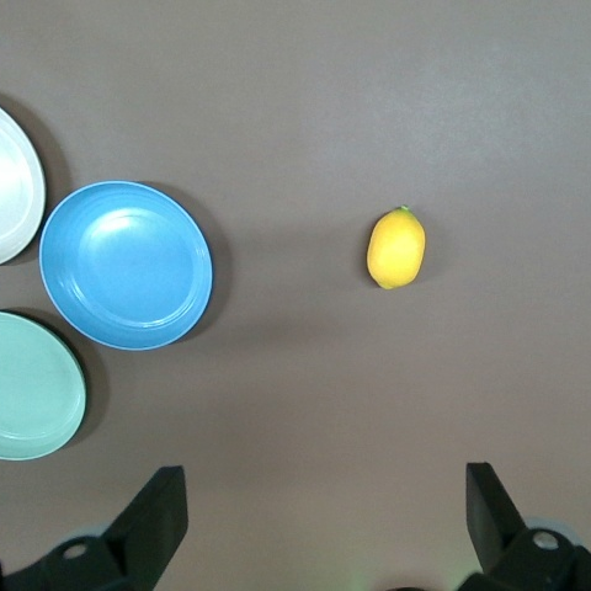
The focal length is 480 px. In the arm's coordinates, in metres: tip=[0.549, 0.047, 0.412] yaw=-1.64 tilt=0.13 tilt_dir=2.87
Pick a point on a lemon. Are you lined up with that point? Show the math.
Lemon: at (395, 253)
Going straight down, the gripper lands at: (355, 262)
Offset right in the image ≈ 0.045 m
Offset up in the image ≈ 0.020 m
Image right, in the arm's axes = (cos(yaw), sin(yaw)) = (cos(-1.64), sin(-1.64)) = (-0.069, -0.998)
Image up, in the arm's axes = (-sin(yaw), cos(yaw)) = (0.998, -0.069)
Move = offset right * image right + offset up * image up = 0.045 * (-0.069, -0.998) + 0.020 * (0.998, -0.069) = (0.017, -0.046) m
Target = tip + move = (0.549, 0.047) + (0.017, -0.046) = (0.566, 0.001) m
Distance to move = sqrt(0.017^2 + (-0.046)^2) = 0.049 m
Lined up (within 0.02 m)? 0.049 >= 0.02, so no
